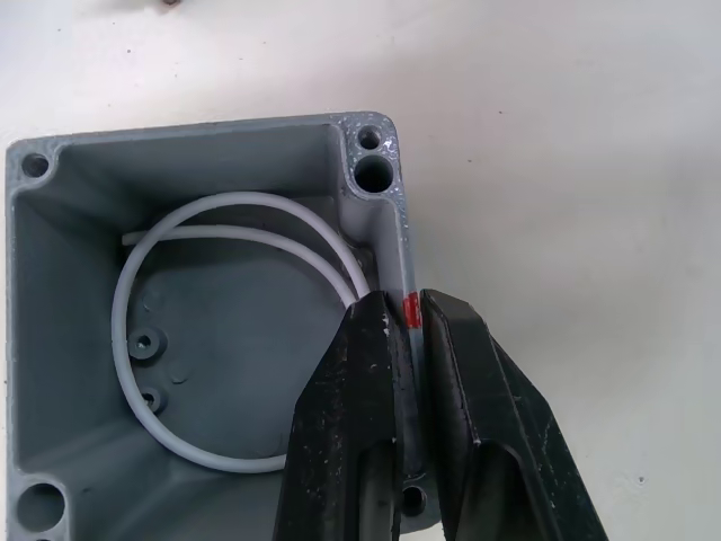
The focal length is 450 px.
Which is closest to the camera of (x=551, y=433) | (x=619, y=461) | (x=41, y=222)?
(x=551, y=433)

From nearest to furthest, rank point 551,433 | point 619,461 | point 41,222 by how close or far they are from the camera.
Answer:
1. point 551,433
2. point 41,222
3. point 619,461

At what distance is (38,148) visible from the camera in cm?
8.1

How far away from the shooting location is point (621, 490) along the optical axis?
109 mm

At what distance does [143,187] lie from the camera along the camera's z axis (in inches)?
3.89

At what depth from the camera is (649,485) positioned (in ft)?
0.362

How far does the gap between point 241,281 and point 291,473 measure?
65mm

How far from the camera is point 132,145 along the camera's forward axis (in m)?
0.081

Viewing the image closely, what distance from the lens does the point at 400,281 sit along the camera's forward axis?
85 mm

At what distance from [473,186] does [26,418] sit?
111 millimetres

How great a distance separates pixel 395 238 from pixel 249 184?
41 millimetres

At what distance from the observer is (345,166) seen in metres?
0.083

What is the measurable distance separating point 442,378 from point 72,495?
0.227 feet

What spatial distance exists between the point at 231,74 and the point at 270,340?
0.073 m

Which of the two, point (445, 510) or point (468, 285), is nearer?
point (445, 510)

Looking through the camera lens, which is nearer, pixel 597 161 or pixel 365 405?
pixel 365 405

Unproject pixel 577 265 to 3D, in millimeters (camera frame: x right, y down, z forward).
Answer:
(58, -2, 118)

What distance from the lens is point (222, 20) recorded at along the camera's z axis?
0.407 feet

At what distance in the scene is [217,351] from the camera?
112mm

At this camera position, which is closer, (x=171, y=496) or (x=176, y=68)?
(x=171, y=496)

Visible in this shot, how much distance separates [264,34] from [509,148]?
76mm

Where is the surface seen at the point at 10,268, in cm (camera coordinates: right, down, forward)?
(-6.4, -0.1, 7.9)

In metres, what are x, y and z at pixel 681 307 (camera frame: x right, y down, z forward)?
(0.087, 0.009, 0.119)
